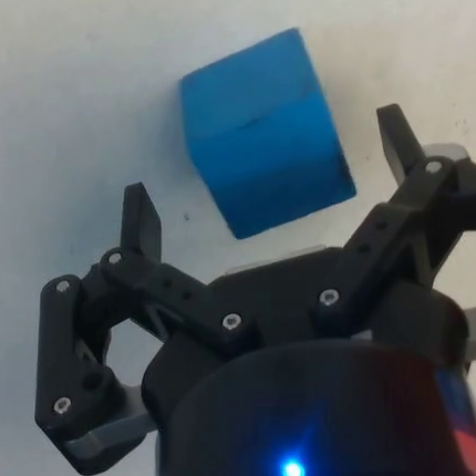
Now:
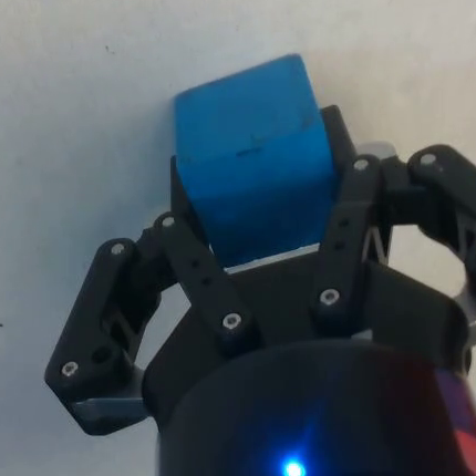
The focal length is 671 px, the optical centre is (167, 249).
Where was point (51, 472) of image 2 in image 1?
[46, 450]
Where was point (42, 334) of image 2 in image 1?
[33, 315]
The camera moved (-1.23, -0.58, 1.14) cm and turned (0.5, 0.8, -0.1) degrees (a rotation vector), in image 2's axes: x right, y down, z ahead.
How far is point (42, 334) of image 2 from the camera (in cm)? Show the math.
Match in image 1: (33, 315)
Lens distortion: small
Without the rotation = (33, 315) rotated by (-0.5, -0.8, 0.1) degrees = (23, 321)
Disparity in x = 23 - 42 = -19 px
Pixels from centre = 23 - 167 = -144 px
Depth = (focal length · move right - pixels from centre · move ahead) / disparity = (671 · (-1.23) - (-144) · 1.14) / (-19) = (-825.33 - (-164.16)) / (-19) = -661.17 / (-19) = 34.8 cm
